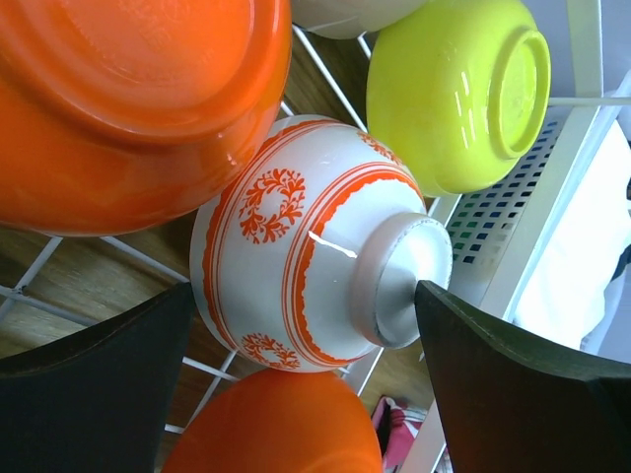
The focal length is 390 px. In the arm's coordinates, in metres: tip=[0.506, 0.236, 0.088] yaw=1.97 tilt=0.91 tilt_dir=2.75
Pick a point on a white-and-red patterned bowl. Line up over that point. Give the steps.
White-and-red patterned bowl: pixel (312, 251)
Spot straight below the gripper: (302, 289)
Error right in the picture ≈ -0.011 m (measured in the arm's xy plane; from this camera angle, the point appears right of the landing spot)
Error up in the picture ≈ 0.022 m
Picture right, in the arm's axes = (cos(yaw), sin(yaw)) = (cos(1.97), sin(1.97)) = (-0.389, 0.921)
Picture up, in the arm's axes = (-sin(yaw), cos(yaw)) = (-0.921, -0.389)
Move = error right × picture right + error up × picture up = -0.011 × (-0.389, 0.921) + 0.022 × (-0.921, -0.389) = (-0.016, -0.019) m
Target = tip + move = (0.506, 0.236) + (-0.016, -0.019) = (0.490, 0.217) m
Length of the move = √((-0.016)² + (-0.019)²) = 0.025 m
Lined up before the move (within 0.02 m)? 0.025 ≥ 0.02, so no
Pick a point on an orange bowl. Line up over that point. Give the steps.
Orange bowl: pixel (279, 421)
Spot straight below the gripper: (302, 289)
Error right in the picture ≈ -0.014 m
Error up in the picture ≈ -0.053 m
Picture right, in the arm's axes = (cos(yaw), sin(yaw)) = (cos(1.97), sin(1.97)) = (-0.389, 0.921)
Picture up, in the arm's axes = (-sin(yaw), cos(yaw)) = (-0.921, -0.389)
Move = error right × picture right + error up × picture up = -0.014 × (-0.389, 0.921) + (-0.053) × (-0.921, -0.389) = (0.054, 0.008) m
Target = tip + move = (0.506, 0.236) + (0.054, 0.008) = (0.560, 0.244) m
Length of the move = √(0.054² + 0.008²) = 0.055 m
Lined up before the move (within 0.02 m)? 0.055 ≥ 0.02, so no
